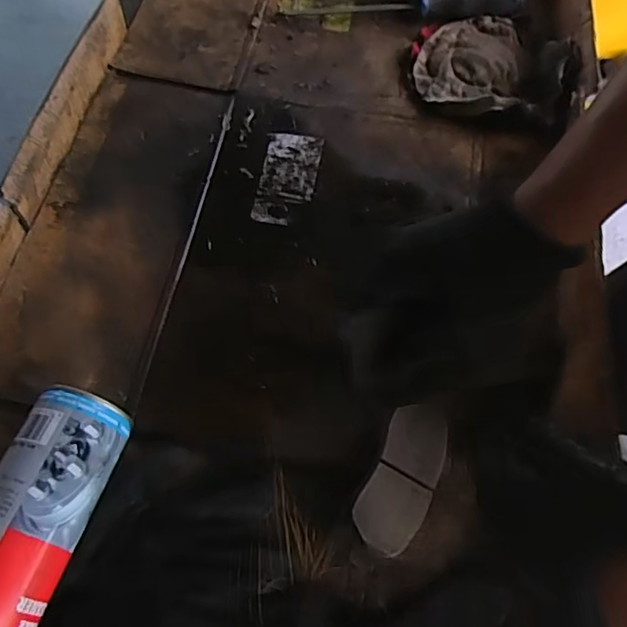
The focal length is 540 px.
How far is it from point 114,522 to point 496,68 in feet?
1.679

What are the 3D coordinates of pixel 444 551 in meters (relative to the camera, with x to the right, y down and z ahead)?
(0.087, 0.158, 0.367)

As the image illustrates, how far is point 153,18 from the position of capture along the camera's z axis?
569mm

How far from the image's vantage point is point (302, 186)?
48.6 centimetres

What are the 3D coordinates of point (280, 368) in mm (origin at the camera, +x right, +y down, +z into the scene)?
(-26, 42, 416)

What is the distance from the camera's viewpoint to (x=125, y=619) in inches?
13.10

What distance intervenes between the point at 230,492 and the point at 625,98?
1.101 feet

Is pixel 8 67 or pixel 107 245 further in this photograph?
pixel 8 67

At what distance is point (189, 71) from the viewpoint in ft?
1.736

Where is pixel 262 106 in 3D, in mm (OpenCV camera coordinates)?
(-50, -202, 516)

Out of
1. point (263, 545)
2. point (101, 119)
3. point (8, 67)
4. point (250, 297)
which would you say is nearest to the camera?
point (263, 545)

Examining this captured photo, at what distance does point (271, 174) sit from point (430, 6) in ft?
0.852

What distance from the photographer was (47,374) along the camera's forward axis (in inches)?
15.94

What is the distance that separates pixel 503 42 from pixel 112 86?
394 mm

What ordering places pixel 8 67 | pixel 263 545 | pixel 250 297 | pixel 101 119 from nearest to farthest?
pixel 263 545 < pixel 250 297 < pixel 101 119 < pixel 8 67

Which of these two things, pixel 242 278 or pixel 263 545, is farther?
pixel 242 278

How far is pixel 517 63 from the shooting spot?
20.57 inches

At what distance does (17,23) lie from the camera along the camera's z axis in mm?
1773

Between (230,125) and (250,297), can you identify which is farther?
(230,125)

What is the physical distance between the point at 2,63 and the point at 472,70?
69.37 inches

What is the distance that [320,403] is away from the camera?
1.319 ft

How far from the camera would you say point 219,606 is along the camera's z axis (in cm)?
34.3

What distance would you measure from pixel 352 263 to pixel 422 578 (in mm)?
235
